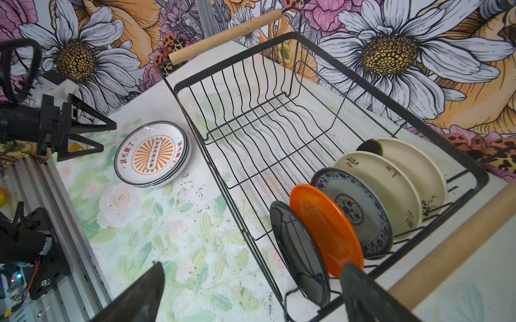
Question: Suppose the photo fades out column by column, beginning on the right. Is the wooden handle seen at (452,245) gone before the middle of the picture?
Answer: yes

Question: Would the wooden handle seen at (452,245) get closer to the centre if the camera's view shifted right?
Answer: yes

